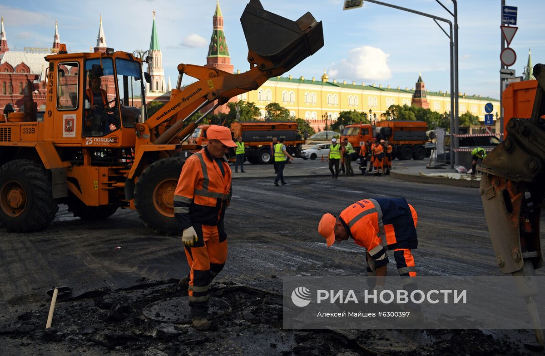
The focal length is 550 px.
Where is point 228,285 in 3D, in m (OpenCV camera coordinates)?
(-0.50, 1.22, 6.26)

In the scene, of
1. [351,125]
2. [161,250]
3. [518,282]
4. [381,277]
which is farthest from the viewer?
[351,125]

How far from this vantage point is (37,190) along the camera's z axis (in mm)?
10176

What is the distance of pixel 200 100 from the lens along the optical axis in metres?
10.2

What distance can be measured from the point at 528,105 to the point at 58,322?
12.2 m

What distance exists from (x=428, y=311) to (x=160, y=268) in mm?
3643

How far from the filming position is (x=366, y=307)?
536cm

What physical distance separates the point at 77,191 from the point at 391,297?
7.31m

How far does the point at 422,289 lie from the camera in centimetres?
599

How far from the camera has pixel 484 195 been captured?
424 centimetres

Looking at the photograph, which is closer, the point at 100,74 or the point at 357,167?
the point at 100,74

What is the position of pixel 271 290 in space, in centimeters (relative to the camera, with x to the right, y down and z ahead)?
(-1, 125, 610)

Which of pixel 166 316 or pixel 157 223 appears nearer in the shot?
pixel 166 316

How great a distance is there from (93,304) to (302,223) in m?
5.92

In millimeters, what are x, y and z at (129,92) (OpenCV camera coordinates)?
(-2799, -1679, 10725)

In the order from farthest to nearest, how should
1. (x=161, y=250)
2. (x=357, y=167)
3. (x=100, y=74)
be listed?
(x=357, y=167)
(x=100, y=74)
(x=161, y=250)

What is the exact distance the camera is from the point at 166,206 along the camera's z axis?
971 centimetres

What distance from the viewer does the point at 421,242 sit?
29.0ft

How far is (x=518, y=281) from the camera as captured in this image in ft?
13.9

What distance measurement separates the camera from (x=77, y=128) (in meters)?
10.4

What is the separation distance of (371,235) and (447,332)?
3.41 ft

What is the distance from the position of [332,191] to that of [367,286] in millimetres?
12349

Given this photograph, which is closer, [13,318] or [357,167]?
[13,318]
